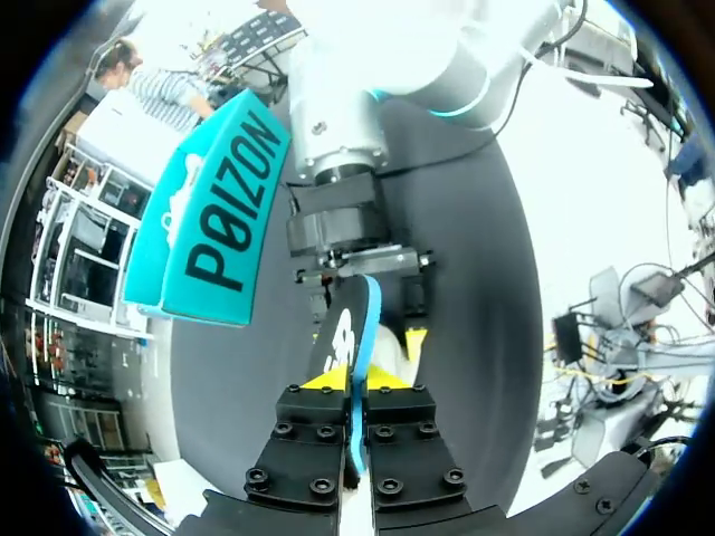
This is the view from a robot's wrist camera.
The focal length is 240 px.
The range from the camera to the surface at <295, 99> is 189 millimetres.
Comparing the surface at <313, 111> and the surface at <303, 183>, the more distant object is the surface at <303, 183>.
From the lens, the surface at <518, 137> is about 1015 millimetres away.
